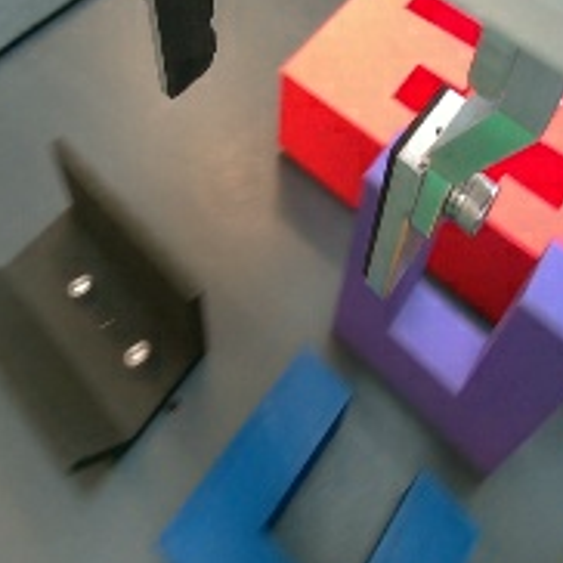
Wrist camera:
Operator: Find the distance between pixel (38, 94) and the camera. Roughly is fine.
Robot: 36 cm
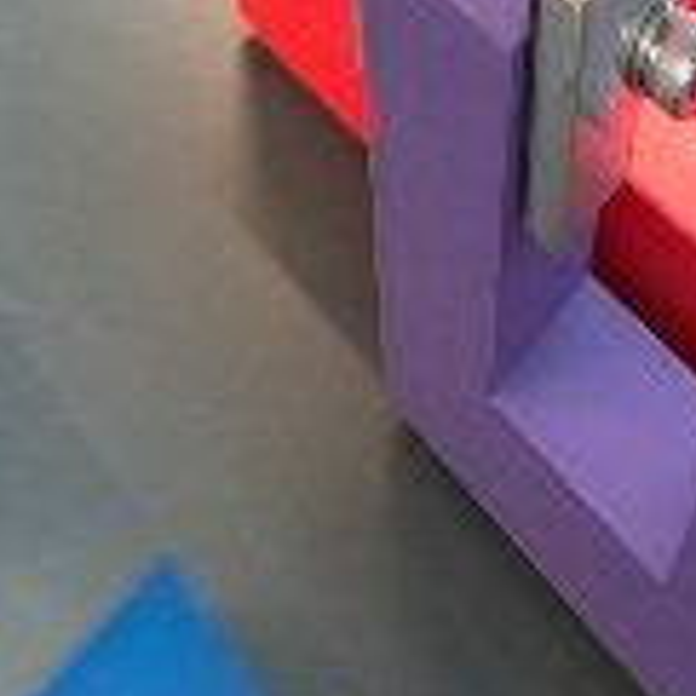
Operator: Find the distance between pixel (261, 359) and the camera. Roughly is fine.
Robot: 22 cm
